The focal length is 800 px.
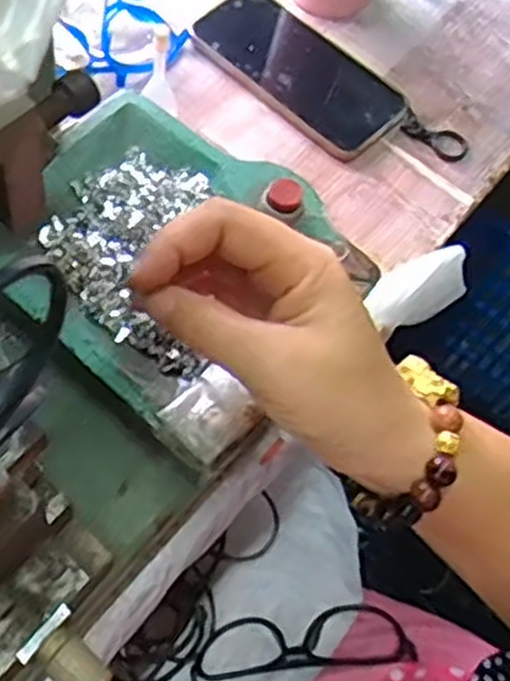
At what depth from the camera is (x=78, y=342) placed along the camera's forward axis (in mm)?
389

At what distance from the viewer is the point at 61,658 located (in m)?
0.327

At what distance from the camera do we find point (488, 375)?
48.55 inches

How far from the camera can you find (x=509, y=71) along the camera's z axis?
2.020 feet

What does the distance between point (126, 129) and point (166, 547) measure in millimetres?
233

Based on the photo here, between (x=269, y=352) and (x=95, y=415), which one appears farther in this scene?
(x=95, y=415)

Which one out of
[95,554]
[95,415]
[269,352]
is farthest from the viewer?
[95,415]

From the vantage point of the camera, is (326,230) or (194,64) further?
(194,64)

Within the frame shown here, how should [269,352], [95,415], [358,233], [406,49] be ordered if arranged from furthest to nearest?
[406,49], [358,233], [95,415], [269,352]

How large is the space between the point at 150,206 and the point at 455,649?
33.4 centimetres

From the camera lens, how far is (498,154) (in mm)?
579

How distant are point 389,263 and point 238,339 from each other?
249 millimetres

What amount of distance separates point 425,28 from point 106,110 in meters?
0.304

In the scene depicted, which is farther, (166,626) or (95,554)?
(166,626)

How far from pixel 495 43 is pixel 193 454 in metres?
0.437

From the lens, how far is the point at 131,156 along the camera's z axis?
45.1 cm

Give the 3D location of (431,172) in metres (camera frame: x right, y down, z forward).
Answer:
(0.121, -0.118, 0.562)

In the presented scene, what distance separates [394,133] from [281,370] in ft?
1.072

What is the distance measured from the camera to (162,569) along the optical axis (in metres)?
0.428

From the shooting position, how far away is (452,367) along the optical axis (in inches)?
50.36

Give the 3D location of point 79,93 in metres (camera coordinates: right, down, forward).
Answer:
(-0.046, -0.065, 0.199)

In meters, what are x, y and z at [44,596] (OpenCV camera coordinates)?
(-0.089, 0.105, 0.344)

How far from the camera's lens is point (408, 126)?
1.880ft
